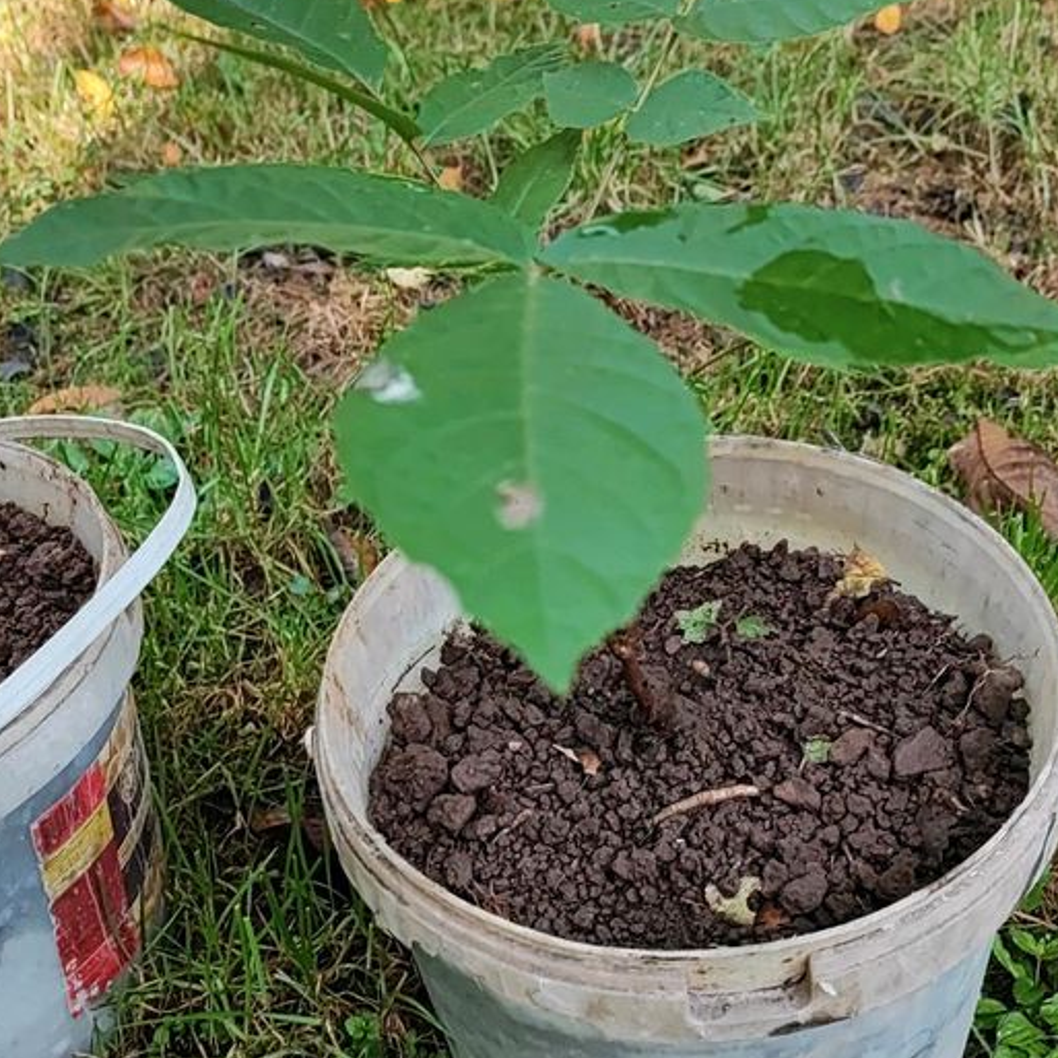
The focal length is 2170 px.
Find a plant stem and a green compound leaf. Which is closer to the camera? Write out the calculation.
Plant stem: at (322, 81), depth ~ 60.6 cm
Green compound leaf: at (842, 289), depth ~ 54.7 cm
Compare the depths: 54.7 < 60.6
Closer: green compound leaf
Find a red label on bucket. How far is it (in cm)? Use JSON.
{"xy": [102, 865], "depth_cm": 88.4}
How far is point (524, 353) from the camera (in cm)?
51.9
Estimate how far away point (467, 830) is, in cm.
80.6
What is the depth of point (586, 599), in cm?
49.3
